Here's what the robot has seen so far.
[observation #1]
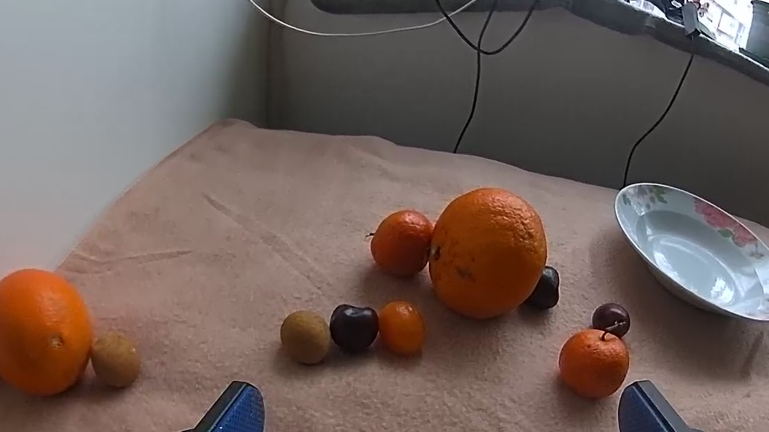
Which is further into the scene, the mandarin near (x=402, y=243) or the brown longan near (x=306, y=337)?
The mandarin.
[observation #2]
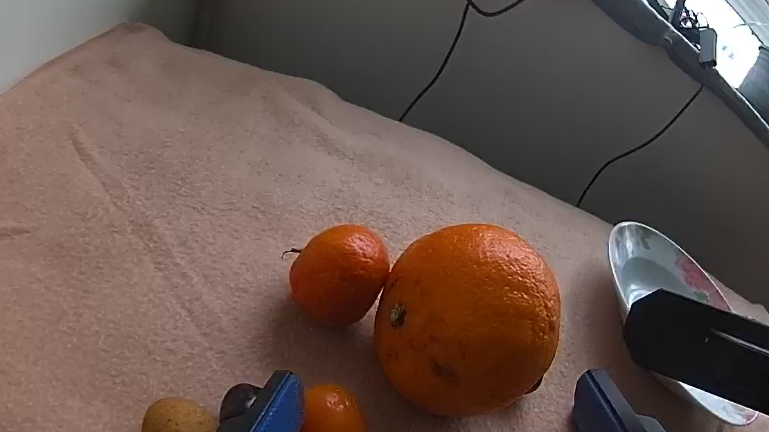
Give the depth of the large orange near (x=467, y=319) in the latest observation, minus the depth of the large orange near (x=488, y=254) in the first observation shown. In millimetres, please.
-79 mm.
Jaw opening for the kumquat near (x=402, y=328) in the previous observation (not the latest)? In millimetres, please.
23 mm.
